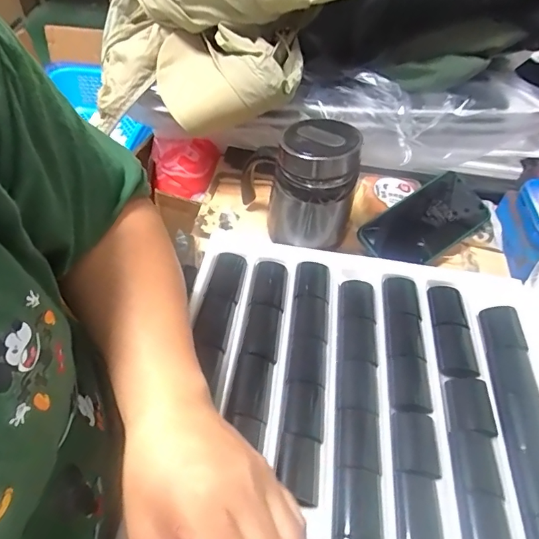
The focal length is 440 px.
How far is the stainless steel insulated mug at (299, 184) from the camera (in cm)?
46.9
